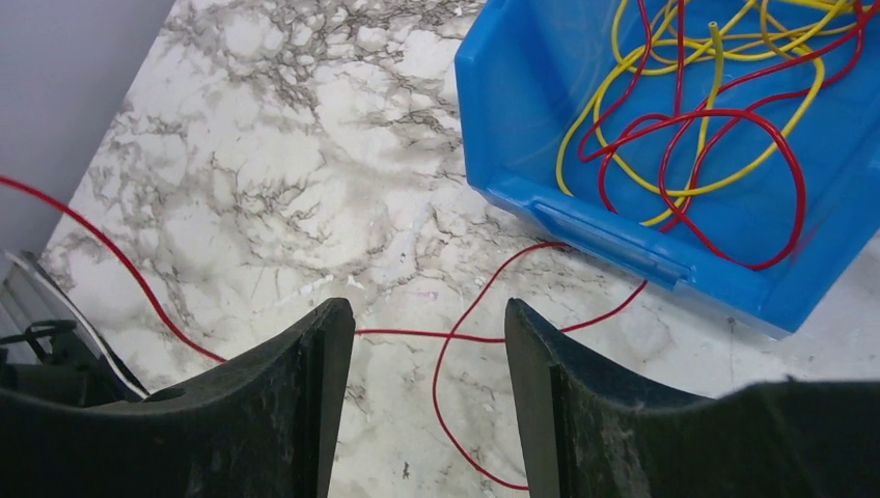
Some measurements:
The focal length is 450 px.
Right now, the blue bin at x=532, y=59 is 13.4 cm from the gripper tips.
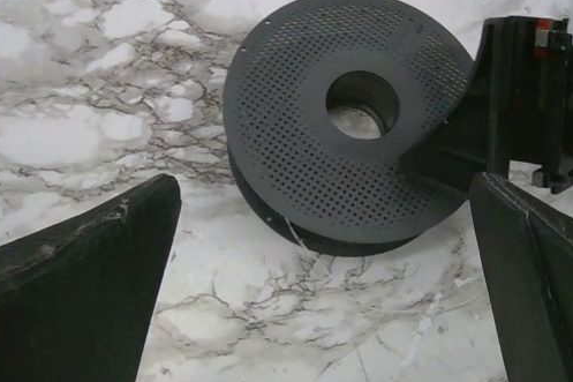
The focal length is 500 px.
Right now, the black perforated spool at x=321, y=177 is 18.5 cm from the gripper tips.
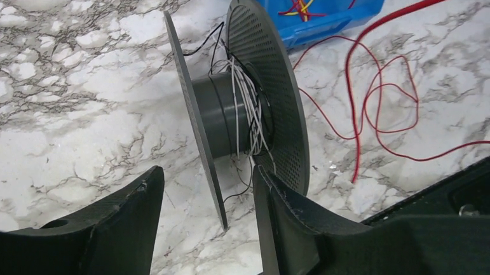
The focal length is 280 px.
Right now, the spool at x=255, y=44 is 11.3 cm from the gripper tips.
